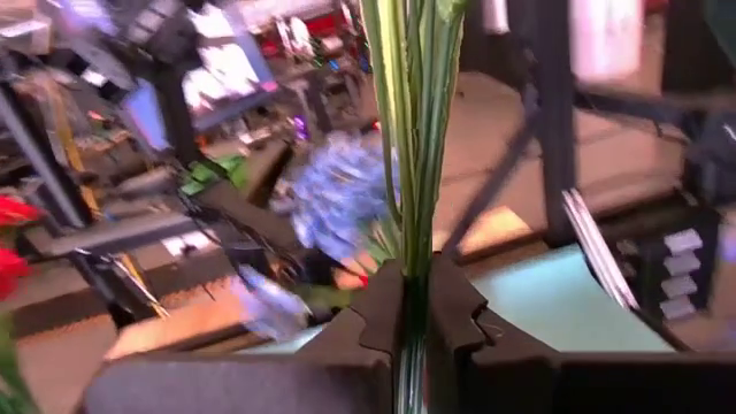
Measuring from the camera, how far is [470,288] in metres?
0.083

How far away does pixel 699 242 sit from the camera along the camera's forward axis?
0.533 meters

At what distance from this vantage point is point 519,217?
648 mm

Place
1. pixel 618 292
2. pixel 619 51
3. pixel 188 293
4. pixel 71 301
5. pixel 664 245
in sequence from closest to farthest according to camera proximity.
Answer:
1. pixel 618 292
2. pixel 664 245
3. pixel 188 293
4. pixel 71 301
5. pixel 619 51

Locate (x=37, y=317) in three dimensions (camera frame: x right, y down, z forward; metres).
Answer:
(-2.370, 0.763, 2.615)

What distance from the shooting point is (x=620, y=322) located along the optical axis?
0.419 metres

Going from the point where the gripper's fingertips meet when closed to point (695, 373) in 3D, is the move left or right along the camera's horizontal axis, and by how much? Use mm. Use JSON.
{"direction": "right", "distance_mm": 20}

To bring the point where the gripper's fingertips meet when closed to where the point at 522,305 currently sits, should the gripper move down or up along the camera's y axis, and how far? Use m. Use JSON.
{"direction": "down", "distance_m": 0.103}

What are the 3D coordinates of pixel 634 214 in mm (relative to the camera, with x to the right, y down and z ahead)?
(394, 6, 553)

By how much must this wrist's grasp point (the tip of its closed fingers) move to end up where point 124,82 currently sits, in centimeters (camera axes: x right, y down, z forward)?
(-24.8, -14.3, 24.6)

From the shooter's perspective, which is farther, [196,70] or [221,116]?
[221,116]

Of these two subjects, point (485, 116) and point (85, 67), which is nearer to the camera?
point (85, 67)

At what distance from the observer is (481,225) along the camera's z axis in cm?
65.7

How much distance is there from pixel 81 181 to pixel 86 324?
207.1cm

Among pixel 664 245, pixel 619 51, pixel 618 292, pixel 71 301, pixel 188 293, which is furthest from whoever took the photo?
pixel 619 51

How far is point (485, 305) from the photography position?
76 mm

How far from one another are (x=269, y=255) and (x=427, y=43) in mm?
463

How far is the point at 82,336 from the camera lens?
7.414 ft

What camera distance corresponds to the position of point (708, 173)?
52.5 centimetres

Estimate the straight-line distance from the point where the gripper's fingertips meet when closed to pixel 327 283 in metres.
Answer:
0.429

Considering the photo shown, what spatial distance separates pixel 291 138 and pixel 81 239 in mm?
556

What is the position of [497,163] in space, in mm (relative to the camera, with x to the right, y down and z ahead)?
(159, -59, 470)

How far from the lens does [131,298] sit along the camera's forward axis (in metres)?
2.114

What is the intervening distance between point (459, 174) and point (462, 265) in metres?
2.307

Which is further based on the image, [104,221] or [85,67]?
[104,221]

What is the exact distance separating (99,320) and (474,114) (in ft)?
11.886

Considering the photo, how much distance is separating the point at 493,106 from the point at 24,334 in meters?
4.337
